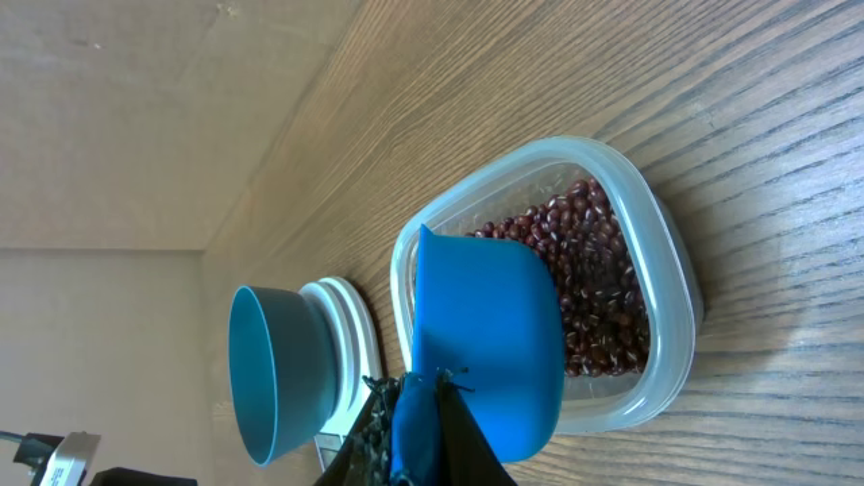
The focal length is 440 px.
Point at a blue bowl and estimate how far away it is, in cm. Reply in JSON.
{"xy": [280, 342], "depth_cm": 36.4}
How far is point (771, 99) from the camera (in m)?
0.17
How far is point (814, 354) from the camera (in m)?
0.17
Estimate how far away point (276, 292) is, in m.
0.41
